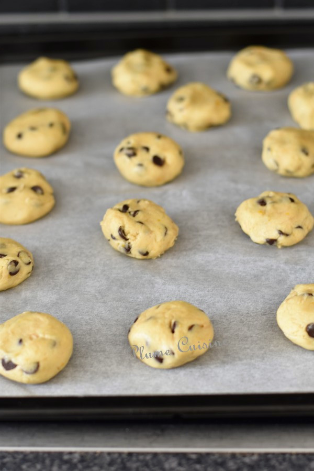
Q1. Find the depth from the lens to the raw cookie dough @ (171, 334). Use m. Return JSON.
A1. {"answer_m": 0.491}

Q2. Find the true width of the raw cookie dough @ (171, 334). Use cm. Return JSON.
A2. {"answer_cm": 4.6}

